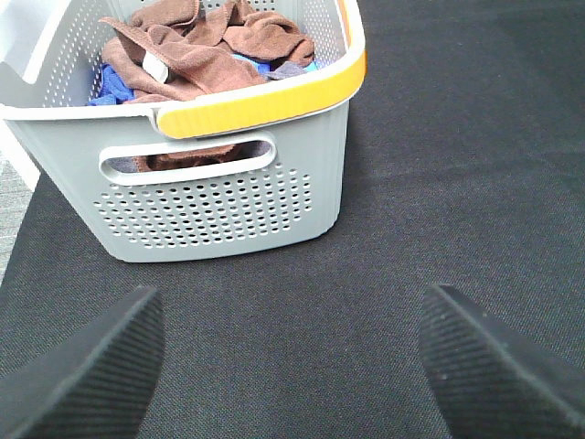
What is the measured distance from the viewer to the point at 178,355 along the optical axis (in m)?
0.371

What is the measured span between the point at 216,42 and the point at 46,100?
25.2 cm

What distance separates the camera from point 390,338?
37.0cm

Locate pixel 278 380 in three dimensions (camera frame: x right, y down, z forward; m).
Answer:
(-0.010, 0.141, 0.354)

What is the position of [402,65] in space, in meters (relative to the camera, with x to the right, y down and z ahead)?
(0.151, -0.182, 0.613)

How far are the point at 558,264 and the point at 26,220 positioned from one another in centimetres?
51.9

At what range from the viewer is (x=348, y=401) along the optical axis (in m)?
0.341

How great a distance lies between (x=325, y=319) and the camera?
0.384 meters

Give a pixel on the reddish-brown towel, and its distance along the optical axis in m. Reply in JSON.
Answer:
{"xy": [197, 49], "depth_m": 0.438}

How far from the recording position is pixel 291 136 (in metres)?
0.318

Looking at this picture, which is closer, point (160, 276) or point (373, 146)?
point (160, 276)

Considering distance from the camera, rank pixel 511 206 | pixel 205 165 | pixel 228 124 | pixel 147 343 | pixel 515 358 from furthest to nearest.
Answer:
pixel 511 206, pixel 205 165, pixel 228 124, pixel 147 343, pixel 515 358

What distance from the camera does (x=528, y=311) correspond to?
37.7 cm

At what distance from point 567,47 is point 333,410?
57.0 centimetres

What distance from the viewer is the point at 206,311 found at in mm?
395

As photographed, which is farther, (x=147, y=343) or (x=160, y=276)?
(x=160, y=276)

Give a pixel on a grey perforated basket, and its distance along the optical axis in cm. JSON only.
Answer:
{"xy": [220, 205], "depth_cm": 36.3}

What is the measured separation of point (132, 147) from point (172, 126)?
37 mm

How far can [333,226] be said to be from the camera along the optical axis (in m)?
0.446
